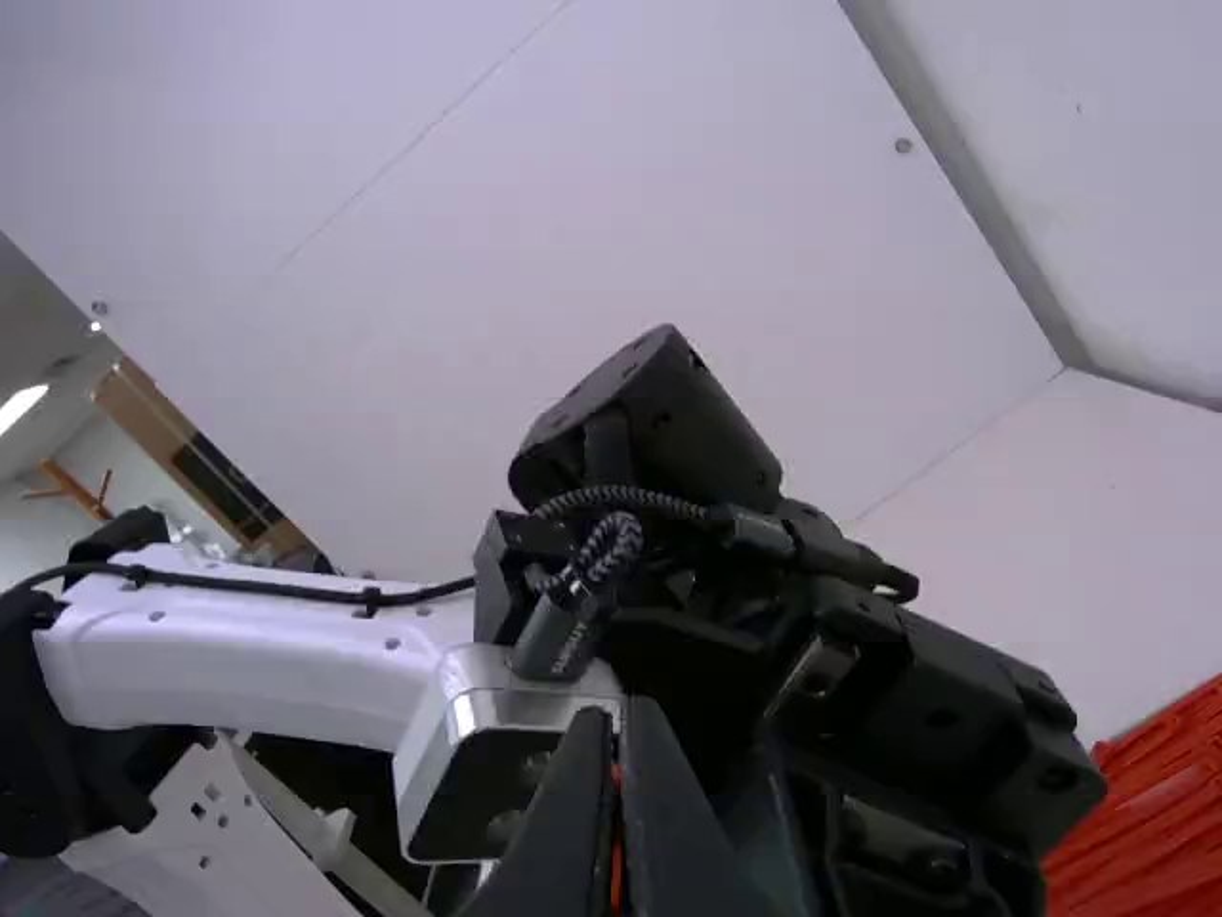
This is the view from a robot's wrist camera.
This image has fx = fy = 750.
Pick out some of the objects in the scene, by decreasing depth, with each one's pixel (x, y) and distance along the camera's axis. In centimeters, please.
- ceiling light: [20, 404], 321.6 cm
- wooden cabinet: [125, 394], 256.1 cm
- red plastic crate: [1154, 847], 39.6 cm

